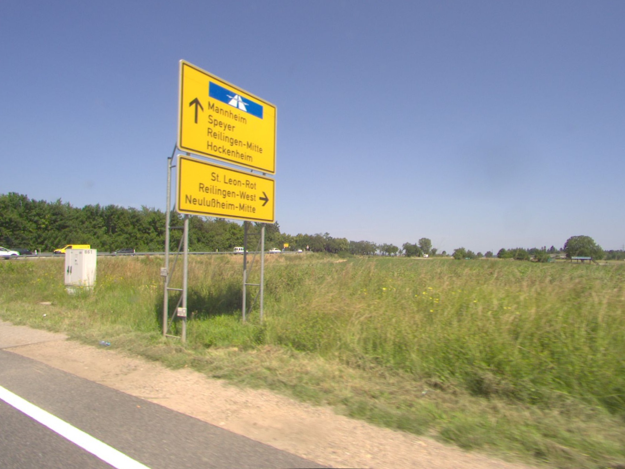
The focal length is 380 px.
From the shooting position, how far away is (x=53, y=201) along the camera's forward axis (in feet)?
242

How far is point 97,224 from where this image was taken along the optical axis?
7944 cm

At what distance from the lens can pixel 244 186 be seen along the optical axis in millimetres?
7275

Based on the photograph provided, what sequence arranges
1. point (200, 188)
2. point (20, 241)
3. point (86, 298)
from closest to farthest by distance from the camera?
point (200, 188), point (86, 298), point (20, 241)

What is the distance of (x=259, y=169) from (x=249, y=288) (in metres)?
3.05

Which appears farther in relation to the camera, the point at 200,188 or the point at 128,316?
the point at 128,316

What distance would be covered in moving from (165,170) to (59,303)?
6.85m

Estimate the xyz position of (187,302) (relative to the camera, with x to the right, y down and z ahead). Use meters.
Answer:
(-2.66, 1.39, 8.27)

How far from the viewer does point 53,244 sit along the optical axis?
69.5 meters

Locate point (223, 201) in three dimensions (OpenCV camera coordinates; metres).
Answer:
(-1.57, -0.55, 6.89)

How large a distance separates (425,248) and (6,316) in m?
9.07

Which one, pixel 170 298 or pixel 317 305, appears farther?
pixel 170 298

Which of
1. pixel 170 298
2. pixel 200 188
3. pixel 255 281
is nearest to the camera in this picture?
pixel 200 188

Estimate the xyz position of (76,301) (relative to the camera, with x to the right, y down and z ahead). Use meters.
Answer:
(-6.17, 1.69, 10.25)

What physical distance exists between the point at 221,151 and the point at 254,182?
901mm

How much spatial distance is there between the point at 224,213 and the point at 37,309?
5.77 meters

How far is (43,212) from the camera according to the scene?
7000 cm

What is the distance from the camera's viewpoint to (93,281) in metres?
11.8

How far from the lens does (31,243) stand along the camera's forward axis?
2662 inches

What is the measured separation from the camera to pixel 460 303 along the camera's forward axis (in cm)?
691

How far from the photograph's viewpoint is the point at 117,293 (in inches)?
425

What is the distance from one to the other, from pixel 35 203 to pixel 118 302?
77281 millimetres

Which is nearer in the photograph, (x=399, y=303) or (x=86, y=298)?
(x=399, y=303)
